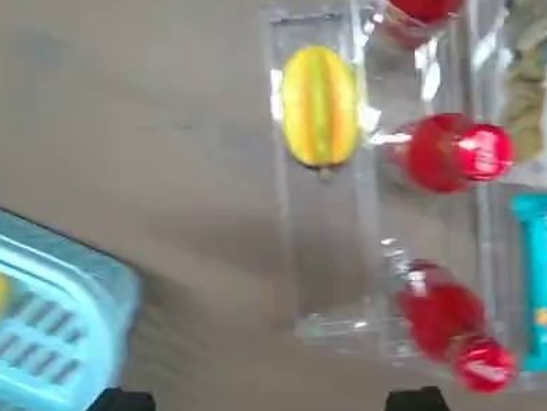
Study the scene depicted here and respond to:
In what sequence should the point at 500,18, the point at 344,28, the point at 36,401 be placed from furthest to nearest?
the point at 36,401 → the point at 344,28 → the point at 500,18

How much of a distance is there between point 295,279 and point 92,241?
0.205 metres

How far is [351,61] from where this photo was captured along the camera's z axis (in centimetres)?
51.1

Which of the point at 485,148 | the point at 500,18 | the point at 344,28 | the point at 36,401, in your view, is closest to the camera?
the point at 485,148

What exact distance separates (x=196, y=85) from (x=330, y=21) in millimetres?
140

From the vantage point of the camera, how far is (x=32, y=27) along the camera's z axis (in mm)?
531

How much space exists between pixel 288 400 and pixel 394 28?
37.4 centimetres

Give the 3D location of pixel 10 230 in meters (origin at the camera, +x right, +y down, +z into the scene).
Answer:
(-0.226, 0.022, 0.476)

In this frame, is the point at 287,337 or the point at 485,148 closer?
the point at 485,148

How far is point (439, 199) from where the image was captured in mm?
516

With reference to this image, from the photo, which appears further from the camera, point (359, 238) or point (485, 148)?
point (359, 238)

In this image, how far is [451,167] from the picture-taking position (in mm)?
284

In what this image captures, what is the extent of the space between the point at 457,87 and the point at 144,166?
31.1cm

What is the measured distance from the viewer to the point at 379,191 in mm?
521

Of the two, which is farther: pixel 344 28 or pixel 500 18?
pixel 344 28

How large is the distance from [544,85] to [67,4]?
0.438m

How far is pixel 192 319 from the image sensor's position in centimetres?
54.4

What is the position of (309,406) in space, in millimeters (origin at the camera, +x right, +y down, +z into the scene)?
(37, 206, 543)

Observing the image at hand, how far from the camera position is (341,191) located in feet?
1.716

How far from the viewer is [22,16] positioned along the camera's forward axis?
1.743ft

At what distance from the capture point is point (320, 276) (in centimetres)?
53.1

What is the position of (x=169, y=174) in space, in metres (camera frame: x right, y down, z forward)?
(-0.101, -0.029, 0.533)

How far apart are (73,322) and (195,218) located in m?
0.164
